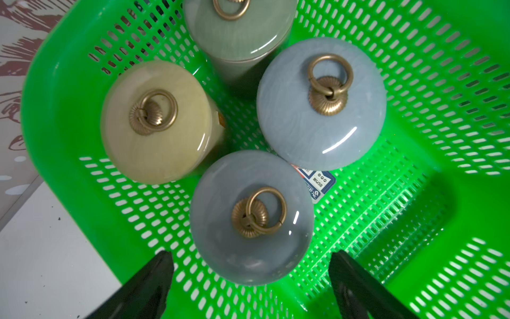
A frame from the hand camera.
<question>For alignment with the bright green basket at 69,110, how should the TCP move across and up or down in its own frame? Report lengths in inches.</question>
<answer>left: 5.5, up: 2.2</answer>
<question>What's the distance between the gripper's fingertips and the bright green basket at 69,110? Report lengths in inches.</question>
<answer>6.6</answer>
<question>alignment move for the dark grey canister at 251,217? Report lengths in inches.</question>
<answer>left: 0.0, up: 0.5</answer>
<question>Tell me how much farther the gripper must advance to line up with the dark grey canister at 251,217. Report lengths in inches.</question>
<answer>0.5</answer>
